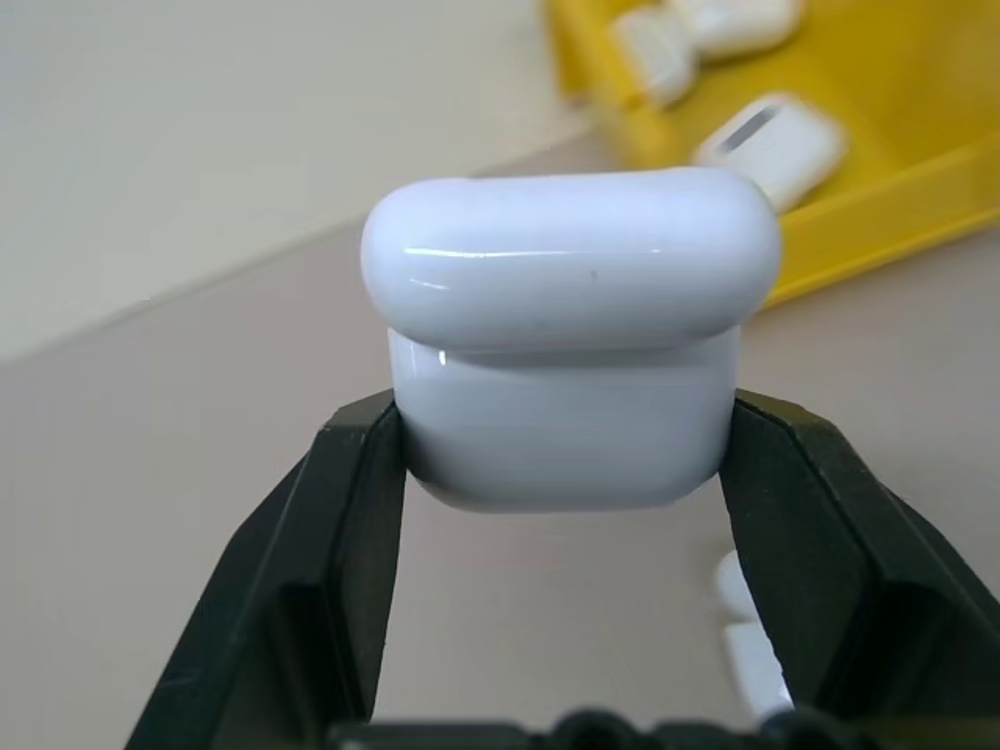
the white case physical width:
1.8in
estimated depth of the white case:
3.1in
